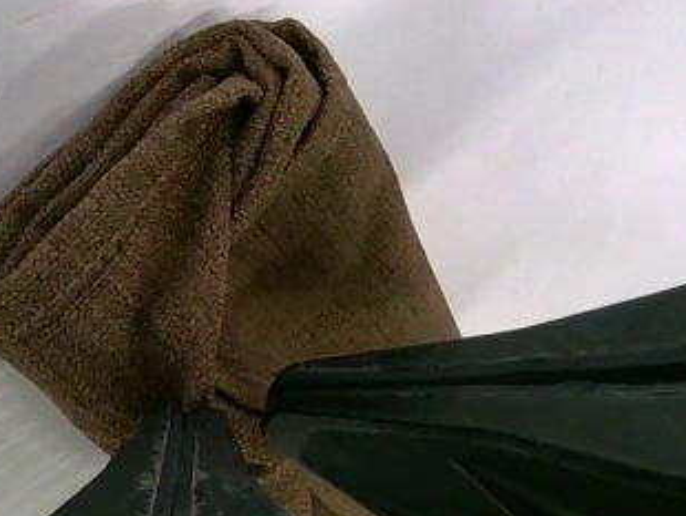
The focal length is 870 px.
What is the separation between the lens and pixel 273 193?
0.16 metres

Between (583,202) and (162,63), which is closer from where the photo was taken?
(162,63)

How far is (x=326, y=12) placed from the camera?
0.613ft

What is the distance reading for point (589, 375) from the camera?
0.418 ft

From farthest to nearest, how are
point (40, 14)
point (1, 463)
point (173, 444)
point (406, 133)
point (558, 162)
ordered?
point (558, 162) → point (406, 133) → point (1, 463) → point (40, 14) → point (173, 444)

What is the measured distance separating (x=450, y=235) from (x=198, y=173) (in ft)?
0.38

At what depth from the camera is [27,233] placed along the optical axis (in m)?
0.14

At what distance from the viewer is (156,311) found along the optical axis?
14.2 cm

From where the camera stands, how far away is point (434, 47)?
217 millimetres

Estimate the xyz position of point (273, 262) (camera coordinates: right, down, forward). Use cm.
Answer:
(-1.4, 0.1, 17.0)

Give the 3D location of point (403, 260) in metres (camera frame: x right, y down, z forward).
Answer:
(0.013, 0.001, 0.192)

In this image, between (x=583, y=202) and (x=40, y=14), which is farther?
(x=583, y=202)

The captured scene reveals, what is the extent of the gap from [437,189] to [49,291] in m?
0.13

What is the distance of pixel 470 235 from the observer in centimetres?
25.6

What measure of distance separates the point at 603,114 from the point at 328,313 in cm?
14.6

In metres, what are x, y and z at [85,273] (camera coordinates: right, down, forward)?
(-0.041, 0.002, 0.135)

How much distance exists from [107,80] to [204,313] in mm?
46

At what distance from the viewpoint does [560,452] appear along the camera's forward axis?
0.12 metres

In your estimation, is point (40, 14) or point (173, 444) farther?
point (40, 14)

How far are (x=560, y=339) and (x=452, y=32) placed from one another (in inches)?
4.36

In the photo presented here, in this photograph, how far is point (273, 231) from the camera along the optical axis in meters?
0.17

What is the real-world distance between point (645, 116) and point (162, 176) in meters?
0.22

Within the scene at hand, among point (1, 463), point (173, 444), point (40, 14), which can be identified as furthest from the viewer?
point (1, 463)
